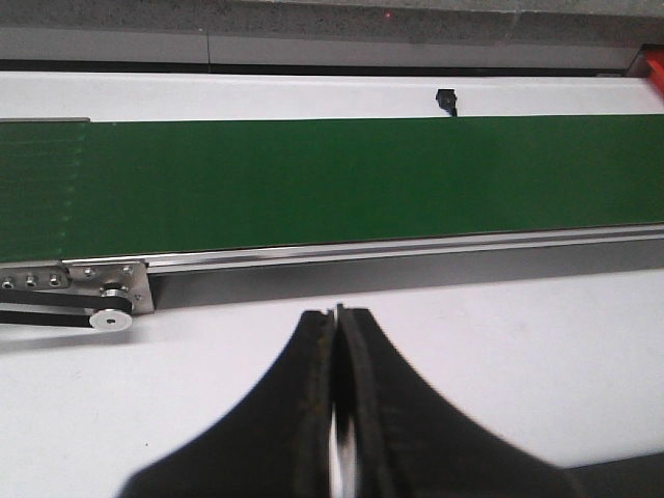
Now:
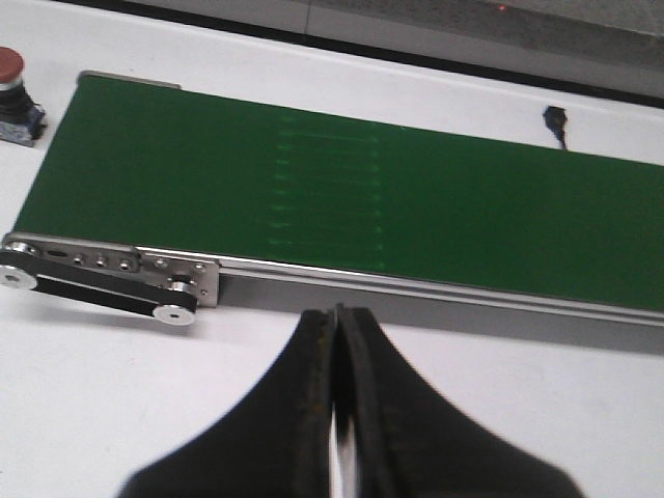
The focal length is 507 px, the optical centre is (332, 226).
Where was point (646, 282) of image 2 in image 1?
[535, 213]
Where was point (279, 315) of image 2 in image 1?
[217, 309]
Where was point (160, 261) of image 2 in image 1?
[88, 271]
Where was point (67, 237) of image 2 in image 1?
out of view
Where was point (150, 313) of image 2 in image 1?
[88, 323]
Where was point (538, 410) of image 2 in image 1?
[468, 346]
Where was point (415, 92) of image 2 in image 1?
[319, 98]
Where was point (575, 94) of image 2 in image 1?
[463, 78]
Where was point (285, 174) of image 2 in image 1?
[199, 177]
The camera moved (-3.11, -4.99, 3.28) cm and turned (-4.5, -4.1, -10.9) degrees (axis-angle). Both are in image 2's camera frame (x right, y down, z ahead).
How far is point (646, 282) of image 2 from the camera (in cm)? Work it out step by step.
In image 1: (535, 213)
Lens distortion: small
Corrected for the turn = (535, 213) rotated by (4.5, 4.1, 10.9) degrees = (581, 216)
Disparity in y = 216 - 282 = -66 px
Pixels from centre = 216 - 226 = -10 px
Depth = (focal length * move down - pixels from centre * move ahead) / disparity = (507 * (-4.99) - (-10) * 3.28) / (-66) = (-2529.93 - (-32.8)) / (-66) = -2497.13 / (-66) = 37.8 cm
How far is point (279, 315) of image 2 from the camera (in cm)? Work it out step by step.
In image 1: (217, 309)
Lens distortion: small
Corrected for the turn = (217, 309) rotated by (4.5, 4.1, 10.9) degrees = (246, 249)
Disparity in y = 249 - 315 = -66 px
Pixels from centre = 249 - 226 = 23 px
Depth = (focal length * move down - pixels from centre * move ahead) / disparity = (507 * (-4.99) - 23 * 3.28) / (-66) = (-2529.93 - 75.44) / (-66) = -2605.37 / (-66) = 39.5 cm
